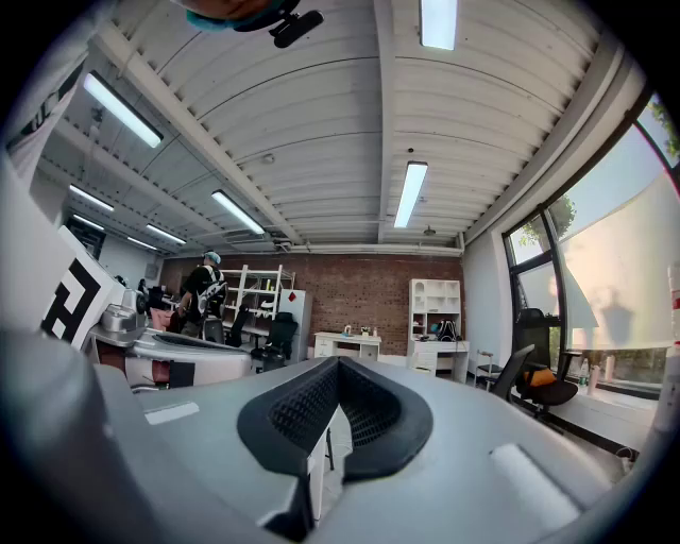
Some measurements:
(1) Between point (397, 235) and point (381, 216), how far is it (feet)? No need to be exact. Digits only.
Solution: 4
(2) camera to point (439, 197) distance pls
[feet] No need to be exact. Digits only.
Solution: 7
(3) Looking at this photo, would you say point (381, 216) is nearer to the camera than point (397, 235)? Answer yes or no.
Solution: yes
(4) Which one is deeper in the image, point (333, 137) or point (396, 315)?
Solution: point (396, 315)
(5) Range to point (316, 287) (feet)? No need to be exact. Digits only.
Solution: 12
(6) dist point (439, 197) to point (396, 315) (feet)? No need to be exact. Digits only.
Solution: 8
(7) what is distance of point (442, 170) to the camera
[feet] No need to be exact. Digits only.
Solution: 5
